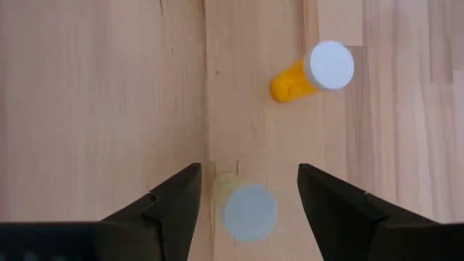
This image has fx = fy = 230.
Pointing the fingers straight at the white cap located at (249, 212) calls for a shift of 0.1 in left and 0.7 in down.
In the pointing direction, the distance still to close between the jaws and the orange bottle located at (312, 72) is 1.0 in.
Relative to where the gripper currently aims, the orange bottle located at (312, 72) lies 1.2 in right and 1.7 in up.
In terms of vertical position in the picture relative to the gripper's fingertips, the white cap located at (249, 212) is further down.
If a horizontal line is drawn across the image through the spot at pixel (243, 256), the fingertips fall above it.
